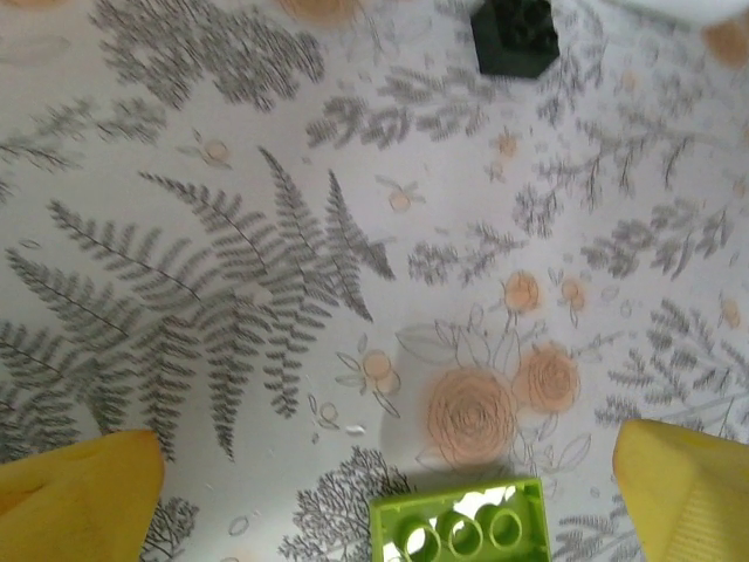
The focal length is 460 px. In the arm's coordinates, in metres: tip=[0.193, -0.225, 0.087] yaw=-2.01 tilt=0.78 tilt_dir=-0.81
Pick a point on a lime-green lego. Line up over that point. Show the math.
Lime-green lego: at (493, 521)
Spot straight below the gripper: (318, 431)
Error right in the picture ~ 0.060 m
Error up in the picture ~ -0.031 m
Picture right, in the arm's axes = (cos(yaw), sin(yaw)) = (cos(-2.01), sin(-2.01)) = (-0.425, -0.905)
Picture up, in the arm's axes = (-sin(yaw), cos(yaw)) = (0.905, -0.425)
Move = error right * picture right + error up * picture up = 0.060 * (-0.425, -0.905) + (-0.031) * (0.905, -0.425) = (-0.054, -0.041) m
Target = tip + move = (0.193, -0.225) + (-0.054, -0.041) = (0.139, -0.266) m
Distance to move = sqrt((-0.054)**2 + (-0.041)**2) = 0.068 m
Lined up to begin with (within 0.02 m)? 0.068 >= 0.02, so no
